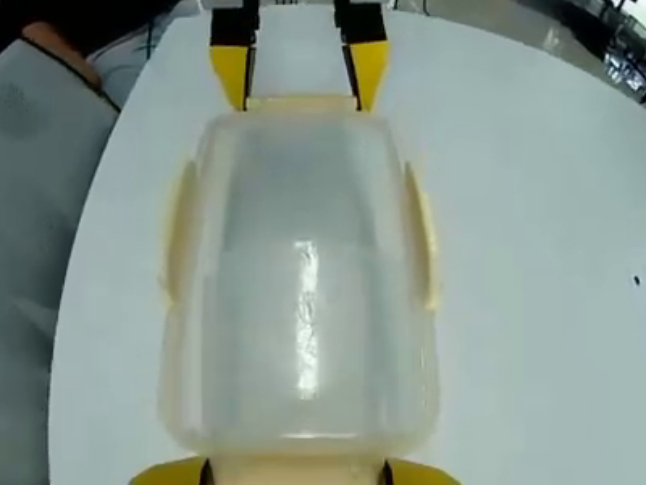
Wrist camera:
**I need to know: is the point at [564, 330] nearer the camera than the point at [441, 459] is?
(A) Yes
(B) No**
B

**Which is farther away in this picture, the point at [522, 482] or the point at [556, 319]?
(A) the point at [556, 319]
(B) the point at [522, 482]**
A

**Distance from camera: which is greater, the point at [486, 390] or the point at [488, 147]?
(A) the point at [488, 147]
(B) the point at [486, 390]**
A

